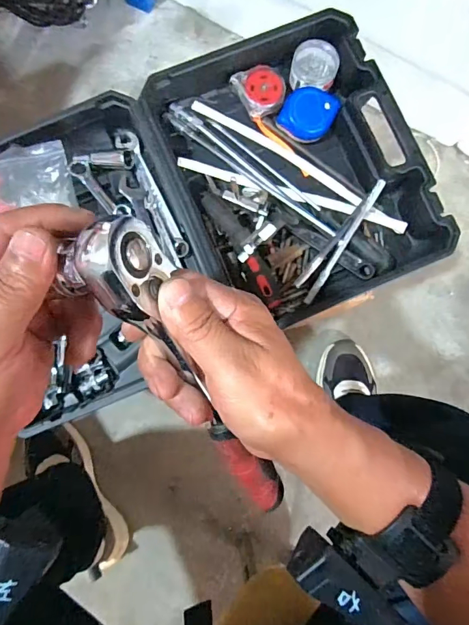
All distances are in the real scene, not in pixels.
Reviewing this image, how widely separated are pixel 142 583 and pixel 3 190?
2.143 ft

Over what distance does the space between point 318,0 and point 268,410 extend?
753 millimetres

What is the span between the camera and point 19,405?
21.7cm

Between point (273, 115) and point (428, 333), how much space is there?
489 mm

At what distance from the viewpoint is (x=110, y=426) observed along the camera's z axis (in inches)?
28.54

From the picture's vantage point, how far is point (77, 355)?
232 millimetres

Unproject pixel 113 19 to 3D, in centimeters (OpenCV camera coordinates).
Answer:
(-24.5, -59.4, 83.7)

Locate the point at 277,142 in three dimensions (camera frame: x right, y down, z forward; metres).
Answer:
(0.057, -0.229, 0.557)

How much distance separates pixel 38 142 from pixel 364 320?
58.5cm

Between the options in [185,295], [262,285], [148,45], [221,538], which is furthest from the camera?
[148,45]

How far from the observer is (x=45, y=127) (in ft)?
1.63

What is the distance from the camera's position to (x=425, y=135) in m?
0.80

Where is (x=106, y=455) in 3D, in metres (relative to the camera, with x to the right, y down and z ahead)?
(-0.224, 0.250, 0.723)

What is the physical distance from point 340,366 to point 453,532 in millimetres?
500

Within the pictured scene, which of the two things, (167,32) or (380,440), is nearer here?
(380,440)

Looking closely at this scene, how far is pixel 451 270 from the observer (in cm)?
78.2

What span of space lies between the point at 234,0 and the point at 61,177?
1.731 ft

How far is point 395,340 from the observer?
0.77 m

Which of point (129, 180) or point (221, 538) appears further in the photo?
point (221, 538)

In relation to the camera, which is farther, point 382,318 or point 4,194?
point 382,318

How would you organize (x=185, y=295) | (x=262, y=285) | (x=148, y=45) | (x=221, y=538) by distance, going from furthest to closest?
(x=148, y=45) > (x=221, y=538) > (x=262, y=285) > (x=185, y=295)

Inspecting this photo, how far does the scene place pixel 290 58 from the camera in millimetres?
539

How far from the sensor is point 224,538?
71.2cm
